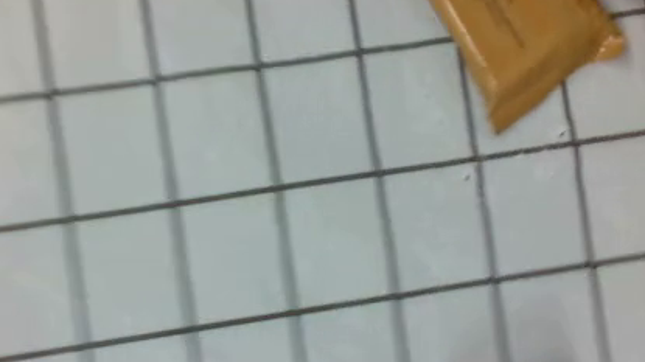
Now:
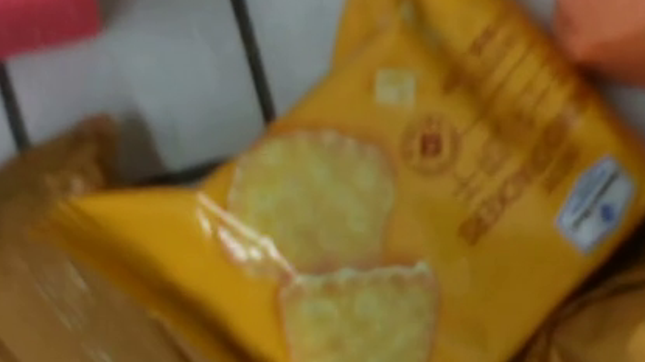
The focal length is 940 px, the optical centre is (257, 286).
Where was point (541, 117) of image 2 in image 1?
out of view
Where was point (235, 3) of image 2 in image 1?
out of view
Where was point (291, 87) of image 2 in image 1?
out of view
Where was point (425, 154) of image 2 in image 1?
out of view
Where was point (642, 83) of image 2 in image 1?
out of view
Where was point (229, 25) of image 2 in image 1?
out of view
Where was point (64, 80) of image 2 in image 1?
out of view
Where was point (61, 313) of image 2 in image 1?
out of view
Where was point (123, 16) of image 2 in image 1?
out of view
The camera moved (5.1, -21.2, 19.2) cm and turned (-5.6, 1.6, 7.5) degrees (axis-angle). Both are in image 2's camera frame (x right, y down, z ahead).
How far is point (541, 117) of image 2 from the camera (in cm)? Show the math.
In image 1: out of view, so can't triangulate
Estimated depth ≈ 14.0 cm
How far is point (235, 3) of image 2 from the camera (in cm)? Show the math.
In image 1: out of view, so can't triangulate
Estimated depth ≈ 15.7 cm
